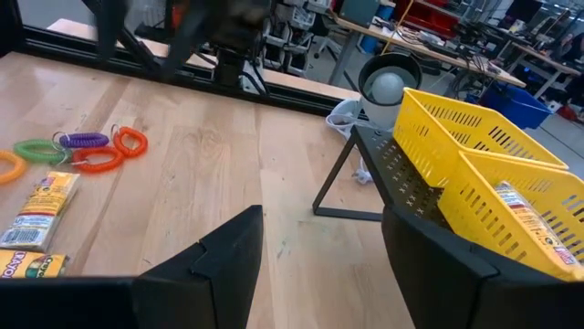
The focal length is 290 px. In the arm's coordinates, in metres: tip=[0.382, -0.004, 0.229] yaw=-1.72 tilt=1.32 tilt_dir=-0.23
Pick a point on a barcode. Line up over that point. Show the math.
Barcode: at (19, 236)
Where the gripper would land: below the image
Offset right in the image: about -0.215 m
Offset up in the image: about 0.101 m
Image right, in the arm's axes = (cos(yaw), sin(yaw)) = (cos(-1.72), sin(-1.72)) = (-0.149, -0.989)
Image up, in the arm's axes = (-sin(yaw), cos(yaw)) = (0.989, -0.149)
Move = offset right * image right + offset up * image up = -0.215 * (-0.149, -0.989) + 0.101 * (0.989, -0.149) = (0.132, 0.198) m
Goal = tip + move = (0.382, -0.004) + (0.132, 0.198) = (0.514, 0.194) m
Length of the move = sqrt(0.132^2 + 0.198^2) = 0.238 m
Already lined up (within 0.02 m)? 0.238 >= 0.02, so no
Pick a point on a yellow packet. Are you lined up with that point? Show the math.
Yellow packet: at (23, 264)
Where the gripper would land: below the image
Offset right in the image: about -0.195 m
Offset up in the image: about 0.076 m
Image right, in the arm's axes = (cos(yaw), sin(yaw)) = (cos(-1.72), sin(-1.72)) = (-0.149, -0.989)
Image up, in the arm's axes = (-sin(yaw), cos(yaw)) = (0.989, -0.149)
Move = offset right * image right + offset up * image up = -0.195 * (-0.149, -0.989) + 0.076 * (0.989, -0.149) = (0.104, 0.182) m
Goal = tip + move = (0.382, -0.004) + (0.104, 0.182) = (0.486, 0.178) m
Length of the move = sqrt(0.104^2 + 0.182^2) = 0.210 m
Lined up (within 0.02 m)? 0.210 >= 0.02, so no
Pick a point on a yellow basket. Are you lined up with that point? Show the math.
Yellow basket: at (484, 220)
Where the gripper would land: below the image
Offset right in the image: about 0.150 m
Offset up in the image: about 0.076 m
Image right, in the arm's axes = (cos(yaw), sin(yaw)) = (cos(-1.72), sin(-1.72)) = (-0.149, -0.989)
Image up, in the arm's axes = (-sin(yaw), cos(yaw)) = (0.989, -0.149)
Move = offset right * image right + offset up * image up = 0.150 * (-0.149, -0.989) + 0.076 * (0.989, -0.149) = (0.053, -0.160) m
Goal = tip + move = (0.382, -0.004) + (0.053, -0.160) = (0.435, -0.164) m
Length of the move = sqrt(0.053^2 + (-0.160)^2) = 0.169 m
Lined up (within 0.02 m)? 0.169 >= 0.02, so no
